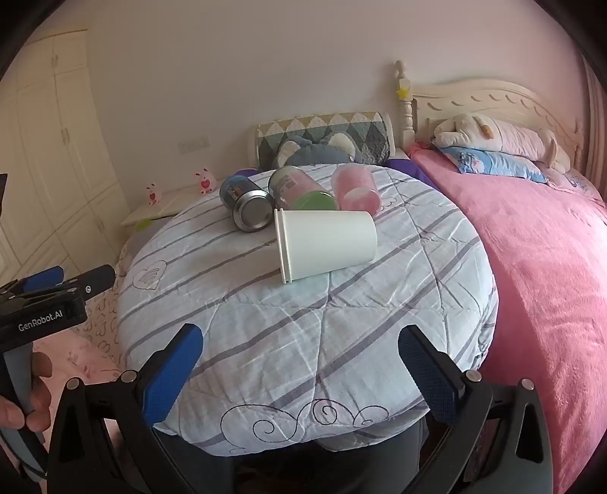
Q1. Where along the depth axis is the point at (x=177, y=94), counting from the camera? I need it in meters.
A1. around 1.087 m

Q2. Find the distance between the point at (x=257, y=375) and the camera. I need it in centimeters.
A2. around 16.0 cm

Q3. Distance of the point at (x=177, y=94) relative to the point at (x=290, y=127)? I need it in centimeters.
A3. around 85.7 cm

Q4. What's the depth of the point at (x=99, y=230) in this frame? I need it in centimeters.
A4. around 138.0 cm

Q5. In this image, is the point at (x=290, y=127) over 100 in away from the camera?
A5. no

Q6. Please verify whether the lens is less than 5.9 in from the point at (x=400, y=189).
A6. no

